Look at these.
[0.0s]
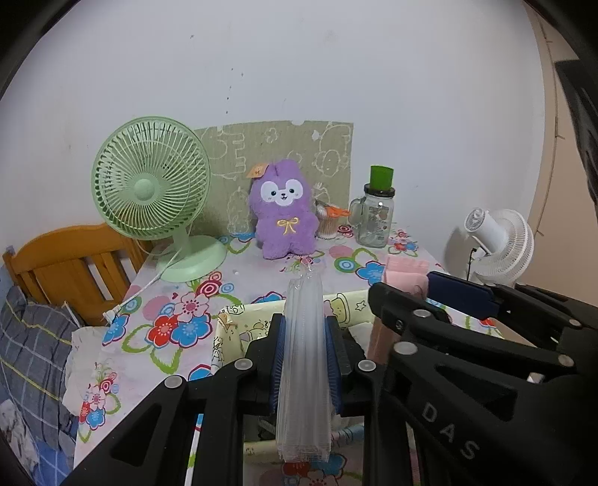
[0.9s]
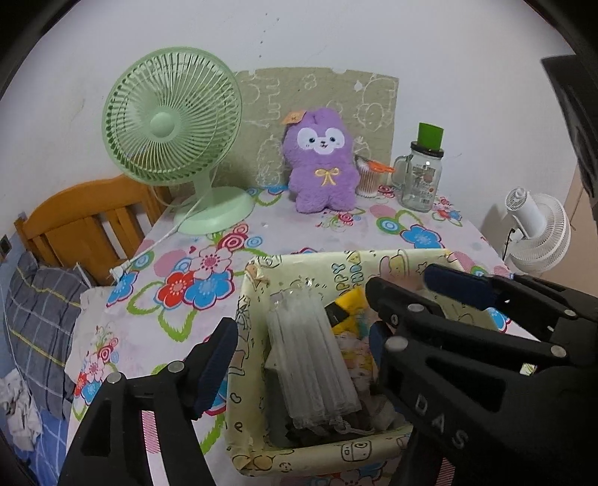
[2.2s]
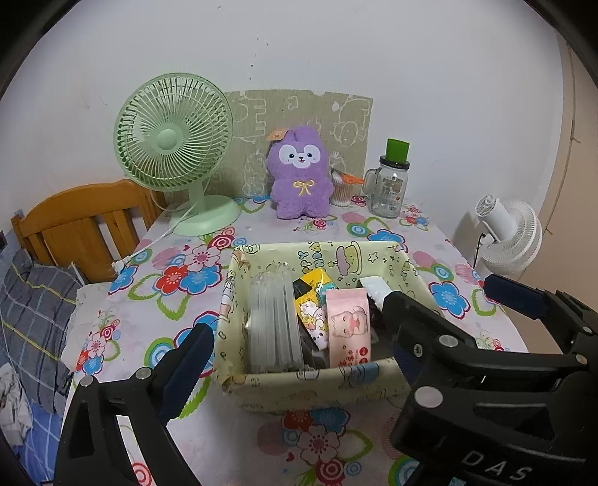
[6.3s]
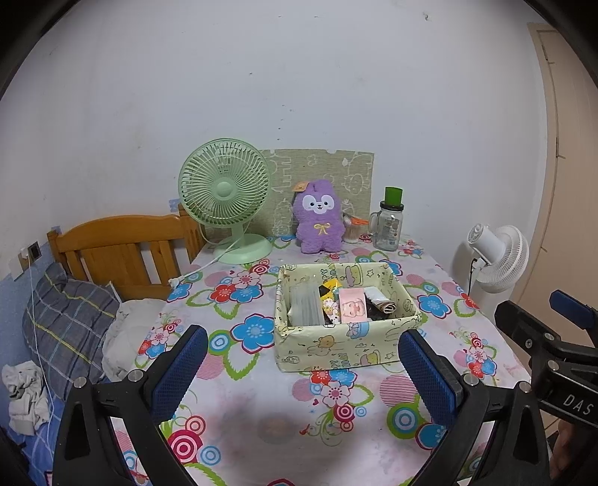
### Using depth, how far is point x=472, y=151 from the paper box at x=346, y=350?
about 34.9 inches

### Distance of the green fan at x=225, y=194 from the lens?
about 18.2 inches

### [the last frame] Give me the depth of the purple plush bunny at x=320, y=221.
about 24.5 inches

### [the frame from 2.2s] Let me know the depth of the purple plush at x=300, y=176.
about 17.9 inches

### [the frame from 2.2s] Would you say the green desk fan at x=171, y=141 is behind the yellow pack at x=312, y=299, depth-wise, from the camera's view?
yes

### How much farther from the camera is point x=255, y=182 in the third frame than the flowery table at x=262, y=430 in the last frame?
13.5 inches

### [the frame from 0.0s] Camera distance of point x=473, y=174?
about 24.0 inches

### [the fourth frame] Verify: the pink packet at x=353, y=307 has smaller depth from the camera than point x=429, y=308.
yes

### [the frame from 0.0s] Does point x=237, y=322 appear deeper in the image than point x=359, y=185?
no

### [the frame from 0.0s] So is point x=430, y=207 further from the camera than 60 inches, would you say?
no

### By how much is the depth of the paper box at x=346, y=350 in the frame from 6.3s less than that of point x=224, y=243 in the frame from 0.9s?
3.4 inches

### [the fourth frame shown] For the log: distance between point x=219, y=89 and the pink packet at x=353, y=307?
about 27.4 inches

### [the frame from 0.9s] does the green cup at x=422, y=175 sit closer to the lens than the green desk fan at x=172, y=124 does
no

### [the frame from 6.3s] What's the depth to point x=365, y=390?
about 10.9 inches

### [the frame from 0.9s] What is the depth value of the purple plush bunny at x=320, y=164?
about 15.1 inches

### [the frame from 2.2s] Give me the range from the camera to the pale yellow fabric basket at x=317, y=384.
about 5.3 inches

